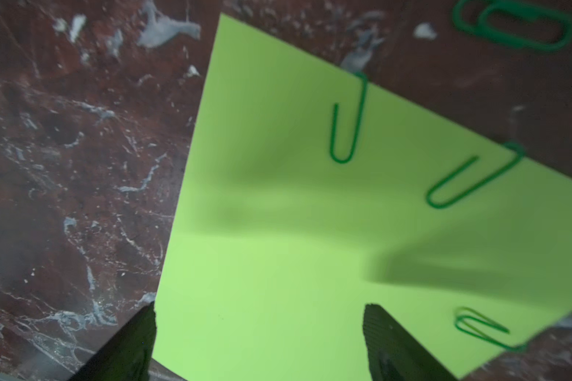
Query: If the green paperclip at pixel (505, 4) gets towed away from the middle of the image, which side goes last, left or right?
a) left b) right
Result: a
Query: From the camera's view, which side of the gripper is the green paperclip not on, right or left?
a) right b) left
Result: b
